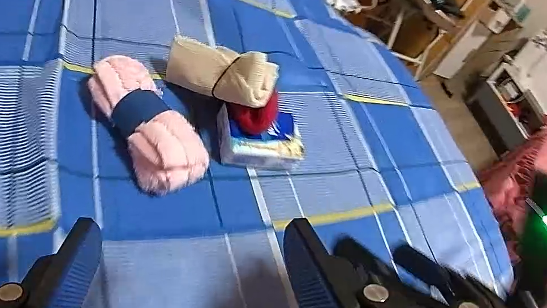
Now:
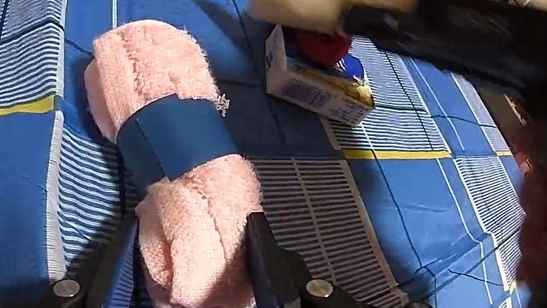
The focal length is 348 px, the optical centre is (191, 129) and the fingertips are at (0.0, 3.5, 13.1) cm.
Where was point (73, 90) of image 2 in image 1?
[68, 208]
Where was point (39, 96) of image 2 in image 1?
[45, 218]
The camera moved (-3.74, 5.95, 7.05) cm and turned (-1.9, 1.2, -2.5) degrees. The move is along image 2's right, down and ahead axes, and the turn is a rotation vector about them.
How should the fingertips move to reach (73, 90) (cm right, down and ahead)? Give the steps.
In image 1: (68, 208)
Lens distortion: too large to triangulate
Estimated depth ~ 14.5 cm
Right of the camera ~ -5.1 cm
Down from the camera ~ -1.7 cm
From the fingertips = (right, down, depth) - fingertips = (-5.1, -1.7, 14.5) - (0.0, 3.5, 13.1) = (-5.1, -5.2, 1.4) cm
Is that point where the fingertips would close? no
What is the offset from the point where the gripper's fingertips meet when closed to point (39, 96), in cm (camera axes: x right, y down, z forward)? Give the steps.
In image 1: (45, 218)
Lens distortion: too large to triangulate
Estimated depth ~ 13.0 cm
Right of the camera ~ -6.1 cm
Down from the camera ~ -1.3 cm
From the fingertips = (right, down, depth) - fingertips = (-6.1, -1.3, 13.0) - (0.0, 3.5, 13.1) = (-6.1, -4.8, -0.1) cm
Is that point where the fingertips would close? no
